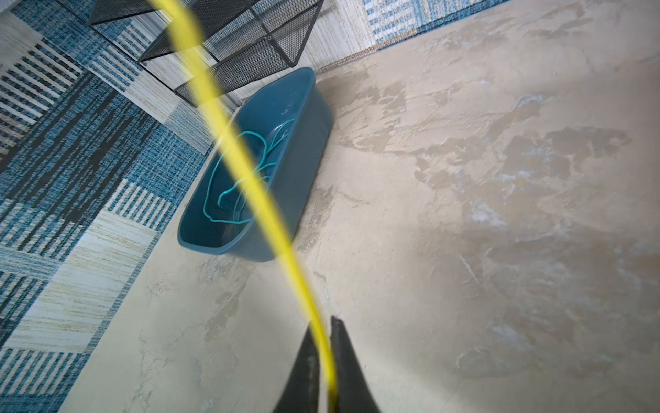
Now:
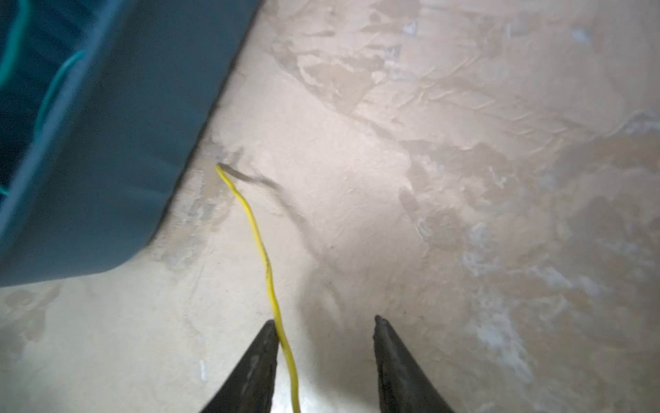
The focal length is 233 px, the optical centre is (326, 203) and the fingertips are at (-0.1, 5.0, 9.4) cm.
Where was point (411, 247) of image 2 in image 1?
[426, 193]
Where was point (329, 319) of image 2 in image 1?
[392, 242]
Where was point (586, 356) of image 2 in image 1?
[534, 205]
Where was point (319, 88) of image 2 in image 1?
[365, 148]
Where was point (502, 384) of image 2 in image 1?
[494, 236]
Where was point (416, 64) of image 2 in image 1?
[409, 121]
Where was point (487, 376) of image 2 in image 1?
[484, 236]
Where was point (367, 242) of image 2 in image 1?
[403, 200]
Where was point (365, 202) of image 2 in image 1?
[398, 184]
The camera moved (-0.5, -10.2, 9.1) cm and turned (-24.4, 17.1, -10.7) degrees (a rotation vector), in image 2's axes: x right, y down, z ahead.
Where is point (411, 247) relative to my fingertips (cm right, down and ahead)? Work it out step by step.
In image 1: (426, 193)
Lens distortion: small
With the camera's turn undone = (426, 193) rotated by (24.4, -17.1, 10.7) degrees = (366, 104)
Parallax in y = 104 − 247 = -143 px
Pixels from centre = 104 − 203 = -99 px
Depth = (focal length × move down − pixels from centre × move ahead) / parallax = (233 × (-10.2) − (-99) × 9.1) / (-143) = (-2376.6 − (-900.9)) / (-143) = -1475.7 / (-143) = 10.3 cm
Right of the camera ≈ 3.8 cm
Down from the camera ≈ 1.8 cm
From the fingertips = (right, down, depth) − fingertips = (3.8, 1.8, 10.3) − (-0.1, 5.0, 9.4) = (3.9, -3.2, 0.9) cm
Between the fingers? no
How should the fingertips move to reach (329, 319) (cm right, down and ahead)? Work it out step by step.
In image 1: (392, 242)
Lens distortion: small
With the camera's turn undone = (392, 242) rotated by (24.4, -17.1, 10.7) degrees = (322, 146)
Parallax in y = 146 − 319 = -173 px
Pixels from centre = 146 − 203 = -57 px
Depth = (focal length × move down − pixels from centre × move ahead) / parallax = (233 × (-10.2) − (-57) × 9.1) / (-173) = (-2376.6 − (-518.7)) / (-173) = -1857.9 / (-173) = 10.7 cm
Right of the camera ≈ 0.1 cm
Down from the camera ≈ 5.1 cm
From the fingertips = (right, down, depth) − fingertips = (0.1, 5.1, 10.7) − (-0.1, 5.0, 9.4) = (0.2, 0.1, 1.3) cm
Between the fingers? maybe
